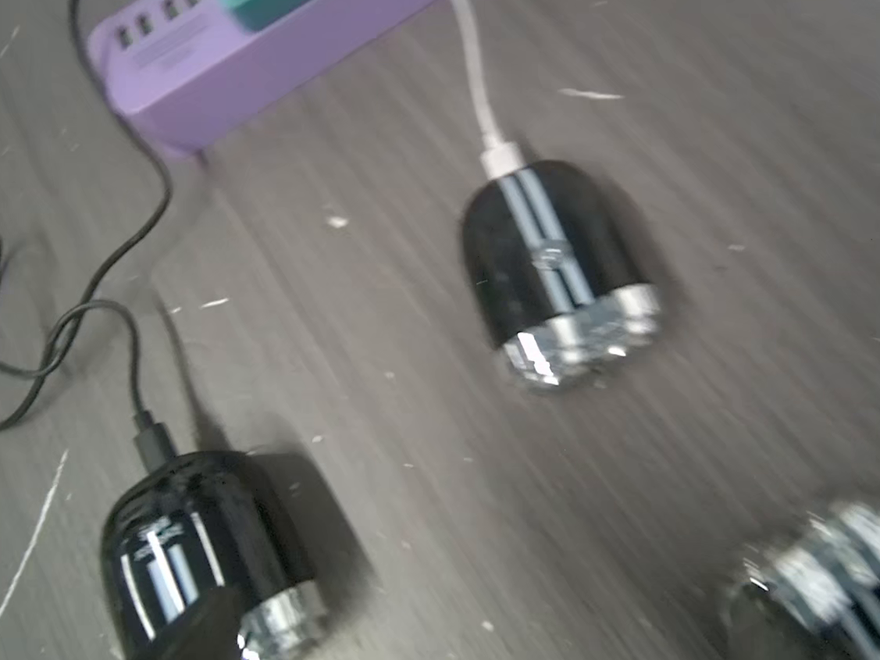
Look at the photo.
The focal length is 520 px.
The purple power strip lies roughly 213 mm from the fingertips.
